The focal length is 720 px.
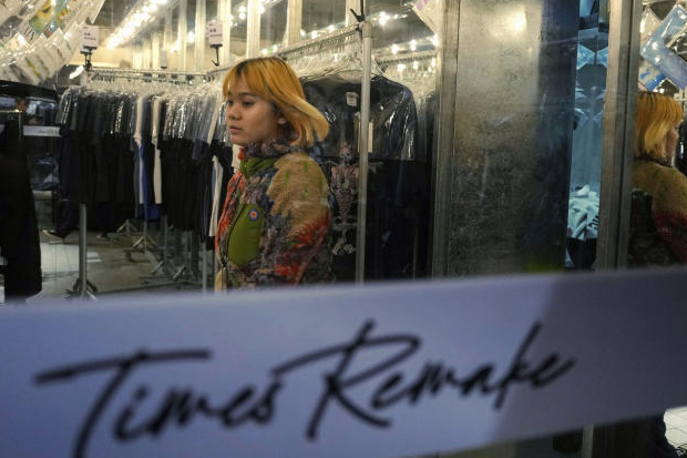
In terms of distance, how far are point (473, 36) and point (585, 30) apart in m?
0.42

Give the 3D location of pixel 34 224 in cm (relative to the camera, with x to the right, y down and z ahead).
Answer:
(-183, -3, 454)

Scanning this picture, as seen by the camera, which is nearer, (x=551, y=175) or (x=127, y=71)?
(x=551, y=175)

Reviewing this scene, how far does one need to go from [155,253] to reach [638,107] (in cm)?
749

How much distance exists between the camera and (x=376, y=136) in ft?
9.51

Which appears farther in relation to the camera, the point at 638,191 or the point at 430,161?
the point at 430,161

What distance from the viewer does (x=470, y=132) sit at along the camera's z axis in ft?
8.99

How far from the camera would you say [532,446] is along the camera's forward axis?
111 inches

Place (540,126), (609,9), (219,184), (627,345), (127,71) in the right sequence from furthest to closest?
(127,71), (219,184), (540,126), (609,9), (627,345)

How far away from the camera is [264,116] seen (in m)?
2.35

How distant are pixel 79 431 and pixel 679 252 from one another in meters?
2.07

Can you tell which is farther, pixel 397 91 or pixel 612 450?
pixel 397 91

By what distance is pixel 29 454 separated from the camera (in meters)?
0.38

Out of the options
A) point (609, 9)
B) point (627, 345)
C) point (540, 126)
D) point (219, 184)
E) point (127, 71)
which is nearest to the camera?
point (627, 345)

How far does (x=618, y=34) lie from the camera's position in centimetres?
198

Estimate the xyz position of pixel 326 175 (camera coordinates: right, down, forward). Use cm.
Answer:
(-6, -21, 279)

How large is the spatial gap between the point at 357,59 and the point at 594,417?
263cm

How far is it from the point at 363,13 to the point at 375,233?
33.6 inches

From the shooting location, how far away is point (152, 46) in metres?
12.1

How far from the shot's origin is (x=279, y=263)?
85.3 inches

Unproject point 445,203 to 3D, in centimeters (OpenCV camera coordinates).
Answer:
(40, -10, 276)

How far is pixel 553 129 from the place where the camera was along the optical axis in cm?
275

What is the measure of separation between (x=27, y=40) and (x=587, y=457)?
5.68 meters
